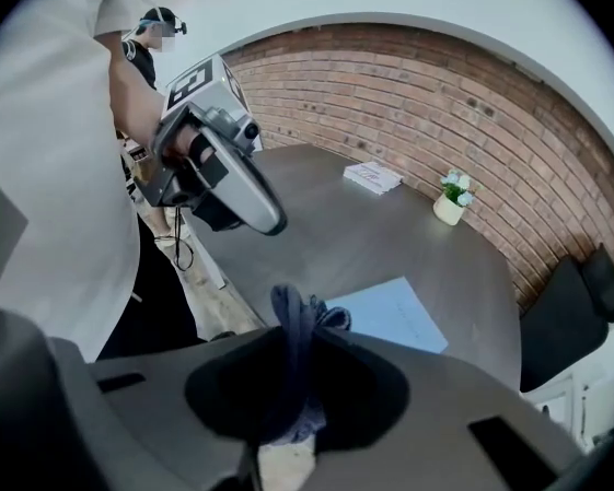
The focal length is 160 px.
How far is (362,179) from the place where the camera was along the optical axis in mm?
574

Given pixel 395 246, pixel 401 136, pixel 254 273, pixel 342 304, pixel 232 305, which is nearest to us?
pixel 342 304

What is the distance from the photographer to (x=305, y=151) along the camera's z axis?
0.781 meters

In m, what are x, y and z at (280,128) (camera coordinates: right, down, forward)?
(-0.172, -0.802, 0.983)

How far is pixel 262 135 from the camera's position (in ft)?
3.675

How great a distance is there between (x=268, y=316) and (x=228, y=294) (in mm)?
910

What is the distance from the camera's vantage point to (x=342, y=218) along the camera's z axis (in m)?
0.417

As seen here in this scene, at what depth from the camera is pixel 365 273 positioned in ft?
1.001

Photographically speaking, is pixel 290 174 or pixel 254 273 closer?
pixel 254 273

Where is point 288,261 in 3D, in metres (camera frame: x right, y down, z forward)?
(-0.034, 0.030, 0.298)

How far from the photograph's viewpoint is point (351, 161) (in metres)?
0.779

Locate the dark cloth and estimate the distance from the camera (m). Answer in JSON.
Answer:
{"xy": [291, 299], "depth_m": 0.112}

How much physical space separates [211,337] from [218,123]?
3.393 ft

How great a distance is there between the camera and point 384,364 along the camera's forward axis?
0.172 ft

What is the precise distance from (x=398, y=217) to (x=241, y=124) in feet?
1.586

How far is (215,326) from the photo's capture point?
0.834 meters

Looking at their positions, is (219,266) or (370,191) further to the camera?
(370,191)

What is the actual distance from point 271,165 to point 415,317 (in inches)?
25.34
